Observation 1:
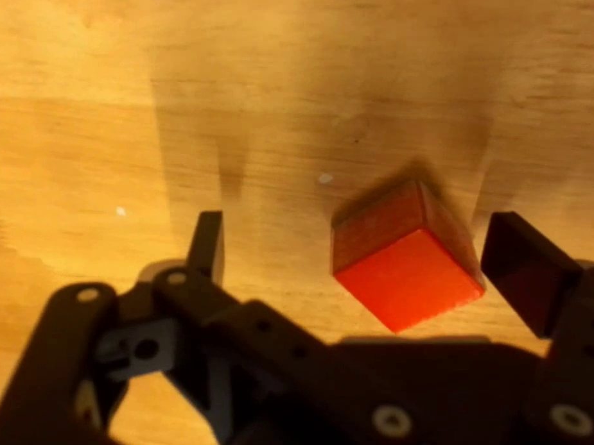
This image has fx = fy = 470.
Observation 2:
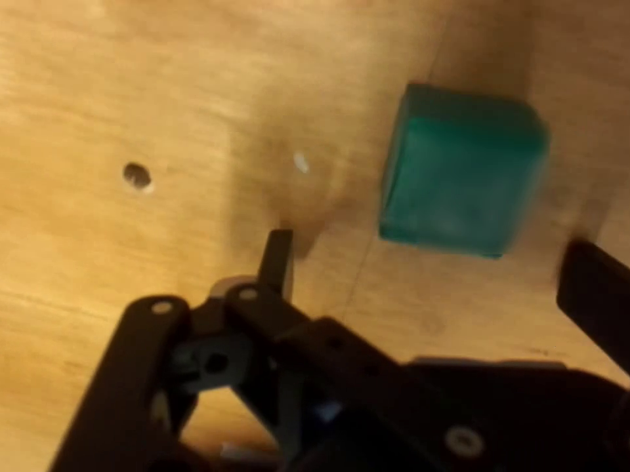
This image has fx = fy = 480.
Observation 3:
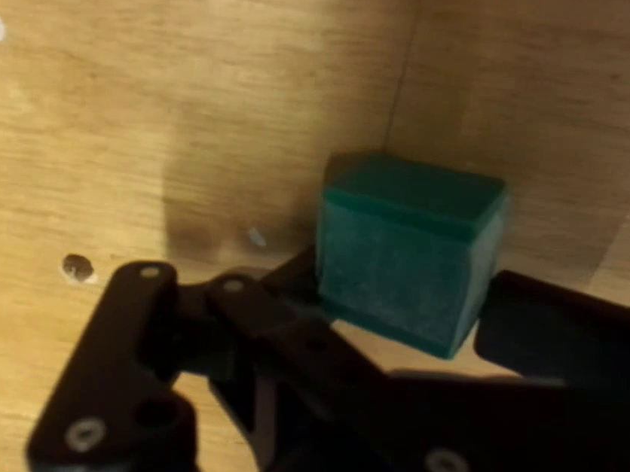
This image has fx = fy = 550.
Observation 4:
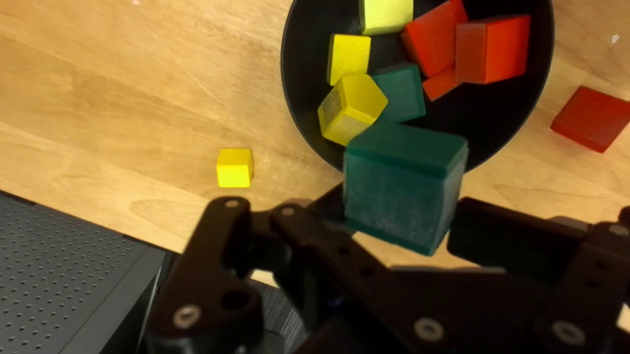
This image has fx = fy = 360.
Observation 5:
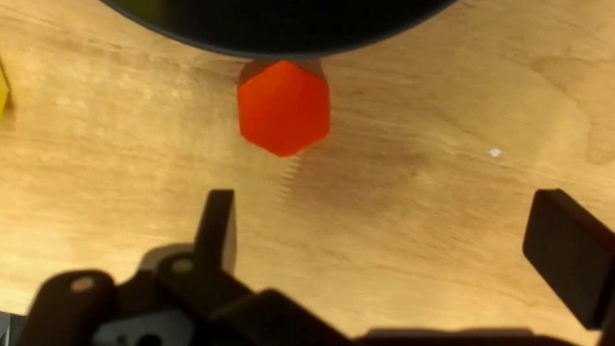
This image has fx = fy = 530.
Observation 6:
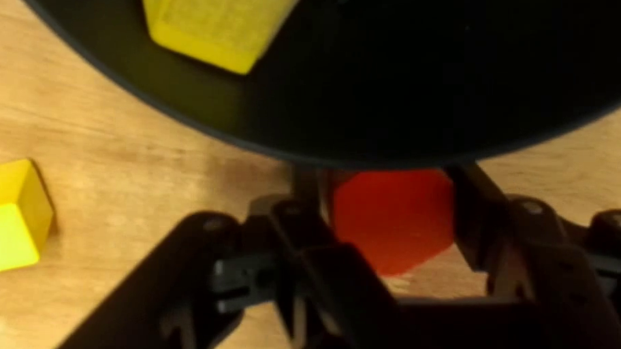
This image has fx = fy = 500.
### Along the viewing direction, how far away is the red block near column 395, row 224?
14.5 centimetres.

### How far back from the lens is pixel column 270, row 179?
17.6 centimetres.

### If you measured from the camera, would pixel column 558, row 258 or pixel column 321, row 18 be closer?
Pixel column 558, row 258.

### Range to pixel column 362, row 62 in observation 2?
13.1 centimetres.

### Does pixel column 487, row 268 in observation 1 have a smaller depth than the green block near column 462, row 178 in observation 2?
No.

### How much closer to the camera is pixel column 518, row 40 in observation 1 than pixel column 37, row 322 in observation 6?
5.0 centimetres.

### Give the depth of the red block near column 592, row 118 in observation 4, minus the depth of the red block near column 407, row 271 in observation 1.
14.4 centimetres.

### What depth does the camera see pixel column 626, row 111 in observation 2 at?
13.0 centimetres.

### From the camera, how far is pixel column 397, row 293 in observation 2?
16.5 centimetres.

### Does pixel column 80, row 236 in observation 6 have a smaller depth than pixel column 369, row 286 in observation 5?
Yes.

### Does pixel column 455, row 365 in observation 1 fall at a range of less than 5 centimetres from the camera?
No.

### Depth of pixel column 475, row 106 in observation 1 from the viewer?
14.9 centimetres.

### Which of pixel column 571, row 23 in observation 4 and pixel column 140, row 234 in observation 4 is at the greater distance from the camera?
Pixel column 140, row 234 in observation 4.

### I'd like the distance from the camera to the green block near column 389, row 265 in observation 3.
13.1 centimetres.

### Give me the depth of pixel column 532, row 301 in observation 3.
13.9 centimetres.

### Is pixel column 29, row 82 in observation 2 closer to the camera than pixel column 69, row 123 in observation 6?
Yes.

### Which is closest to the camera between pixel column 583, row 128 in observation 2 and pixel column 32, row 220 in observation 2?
Pixel column 583, row 128 in observation 2.

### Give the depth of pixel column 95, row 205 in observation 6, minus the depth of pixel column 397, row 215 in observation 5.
-8.5 centimetres.

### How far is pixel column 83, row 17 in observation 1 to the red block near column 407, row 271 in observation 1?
12.7 centimetres.

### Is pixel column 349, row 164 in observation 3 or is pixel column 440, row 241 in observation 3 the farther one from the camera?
Pixel column 349, row 164 in observation 3.

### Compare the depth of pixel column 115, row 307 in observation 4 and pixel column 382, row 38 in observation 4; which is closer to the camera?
Pixel column 382, row 38 in observation 4.

